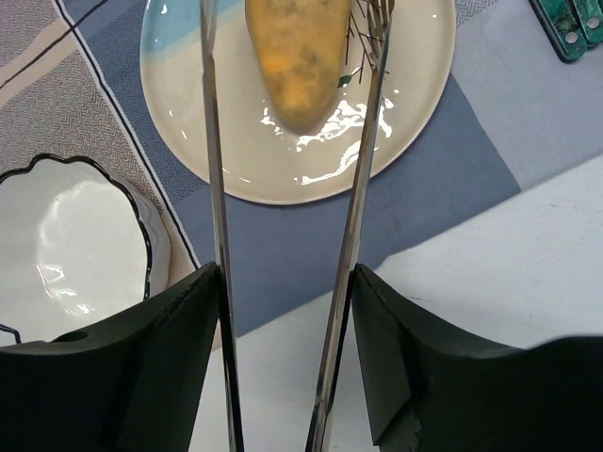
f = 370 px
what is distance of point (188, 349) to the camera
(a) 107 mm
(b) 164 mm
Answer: a
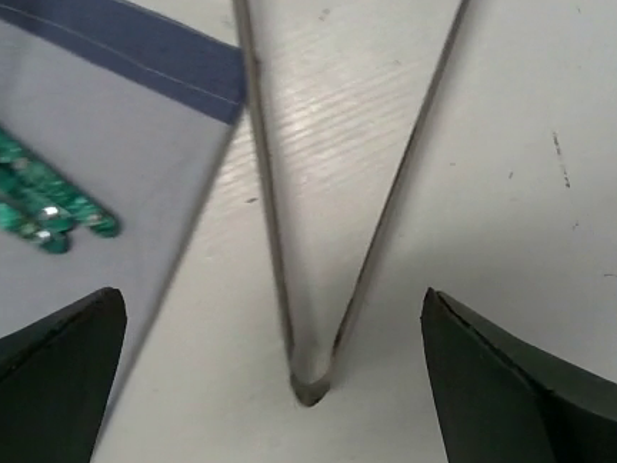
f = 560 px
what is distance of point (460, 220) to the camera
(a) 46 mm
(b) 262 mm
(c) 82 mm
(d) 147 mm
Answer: b
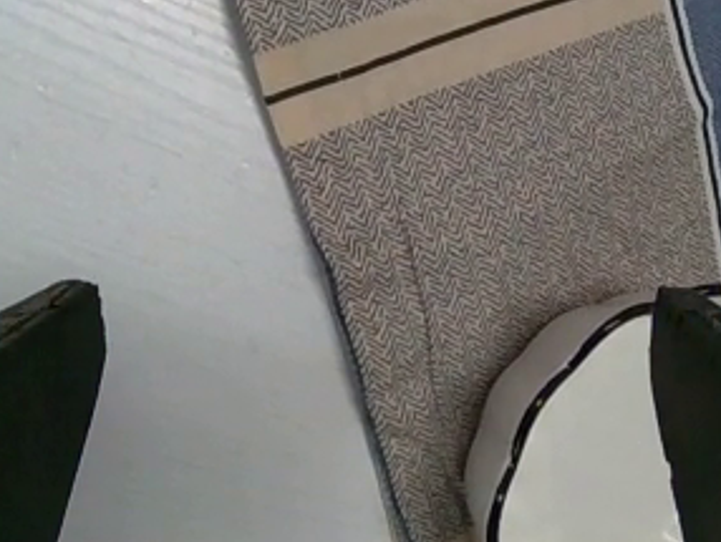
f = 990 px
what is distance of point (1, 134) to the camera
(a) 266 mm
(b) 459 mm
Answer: a
